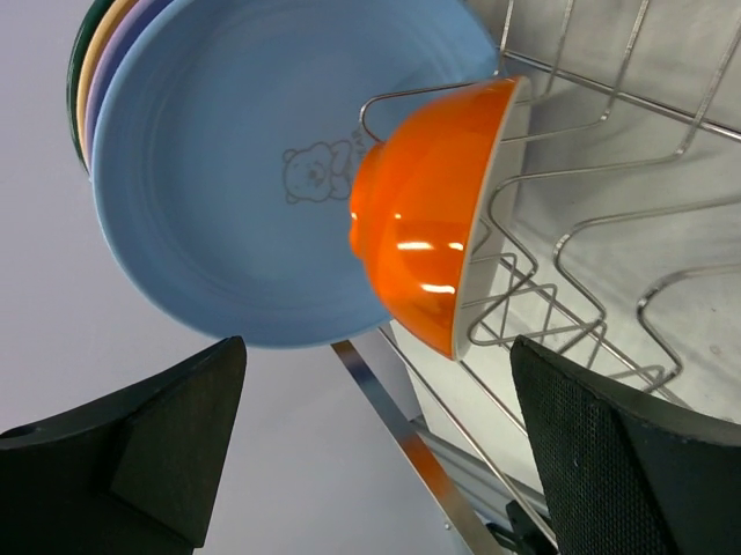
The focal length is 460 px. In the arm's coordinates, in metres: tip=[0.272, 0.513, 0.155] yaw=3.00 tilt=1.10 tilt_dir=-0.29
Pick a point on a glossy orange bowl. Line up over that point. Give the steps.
Glossy orange bowl: at (423, 231)
Spot straight below the gripper: (434, 316)
Gap right in the picture: about -0.015 m
Gap up in the picture: about 0.025 m
Picture right, in the arm's axes = (cos(yaw), sin(yaw)) = (cos(3.00), sin(3.00)) = (-0.990, 0.141)
Picture up, in the arm's axes = (-sin(yaw), cos(yaw)) = (-0.141, -0.990)
Move = gap right * picture right + gap up * picture up = -0.015 * (-0.990, 0.141) + 0.025 * (-0.141, -0.990) = (0.011, -0.027) m
New position = tip + move = (0.272, 0.513) + (0.011, -0.027) = (0.283, 0.486) m
Length of the move = sqrt(0.011^2 + (-0.027)^2) = 0.029 m
Lined up before the move (within 0.02 m)? 0.029 >= 0.02, so no
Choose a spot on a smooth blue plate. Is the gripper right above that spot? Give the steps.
Smooth blue plate: at (232, 197)
Spot straight below the gripper: (434, 316)
Gap right in the picture: about -0.112 m
Gap up in the picture: about -0.002 m
Picture right, in the arm's axes = (cos(yaw), sin(yaw)) = (cos(3.00), sin(3.00)) = (-0.990, 0.141)
Picture up, in the arm's axes = (-sin(yaw), cos(yaw)) = (-0.141, -0.990)
Move = gap right * picture right + gap up * picture up = -0.112 * (-0.990, 0.141) + (-0.002) * (-0.141, -0.990) = (0.111, -0.014) m
New position = tip + move = (0.272, 0.513) + (0.111, -0.014) = (0.383, 0.499) m
Length of the move = sqrt(0.111^2 + (-0.014)^2) = 0.112 m
Lined up (within 0.02 m)? 0.112 >= 0.02, so no
